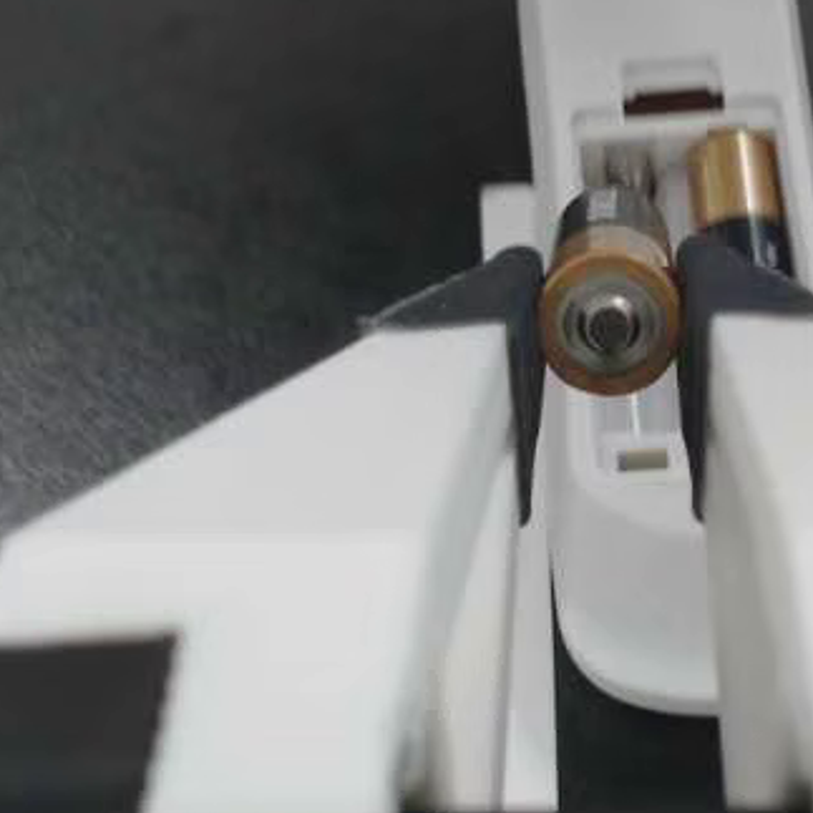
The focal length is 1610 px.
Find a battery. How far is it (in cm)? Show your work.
Position in the image: (733, 187)
Edges: (692, 210), (782, 197)
Size in pixels = sqrt((782 - 692)^2 + (210 - 197)^2) = 91 px
Physical size: about 1.4 cm
Depth = focal length * physical size / size in pixels = 1610 * 1.4 / 91 = 24.8 cm
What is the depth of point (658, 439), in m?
0.222
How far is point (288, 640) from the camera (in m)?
0.062
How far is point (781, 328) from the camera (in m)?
0.099
